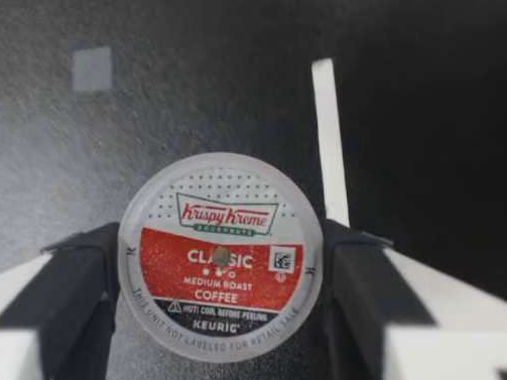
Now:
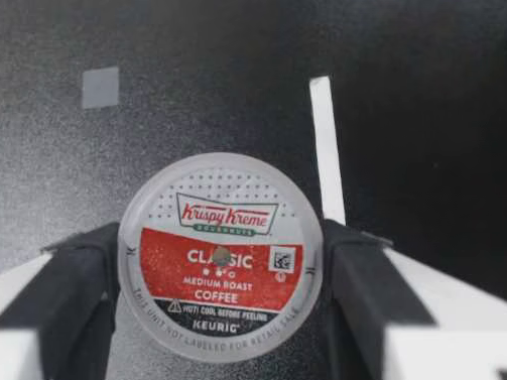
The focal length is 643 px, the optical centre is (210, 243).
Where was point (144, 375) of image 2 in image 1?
[143, 374]
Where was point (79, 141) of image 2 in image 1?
[71, 128]
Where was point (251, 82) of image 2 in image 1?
[250, 65]
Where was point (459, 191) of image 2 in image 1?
[464, 184]
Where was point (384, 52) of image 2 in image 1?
[390, 34]
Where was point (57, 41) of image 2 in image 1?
[45, 18]
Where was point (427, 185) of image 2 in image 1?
[432, 178]
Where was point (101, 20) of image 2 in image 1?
out of view
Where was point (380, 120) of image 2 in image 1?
[385, 108]
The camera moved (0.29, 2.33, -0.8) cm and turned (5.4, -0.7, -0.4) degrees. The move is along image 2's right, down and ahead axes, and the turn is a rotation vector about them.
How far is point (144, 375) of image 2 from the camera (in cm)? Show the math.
In image 1: (143, 374)
Lens distortion: small
Corrected for the turn = (143, 374) rotated by (-5.4, 0.7, 0.4) degrees = (148, 438)
Parallax in y = 438 - 375 = 63 px
Pixels from centre = 438 - 243 = 195 px
Depth = (focal length × move down - pixels from centre × move ahead) / parallax = (643 × 2.33 - 195 × (-0.8)) / 63 = (1498.19 - (-156)) / 63 = 1654.19 / 63 = 26.3 cm
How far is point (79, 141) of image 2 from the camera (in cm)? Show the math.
In image 1: (71, 128)
Lens distortion: small
Corrected for the turn = (71, 128) rotated by (-5.4, 0.7, 0.4) degrees = (81, 189)
Parallax in y = 189 - 141 = 48 px
Pixels from centre = 189 - 243 = -54 px
Depth = (focal length × move down - pixels from centre × move ahead) / parallax = (643 × 2.33 - (-54) × (-0.8)) / 48 = (1498.19 - 43.2) / 48 = 1454.99 / 48 = 30.3 cm
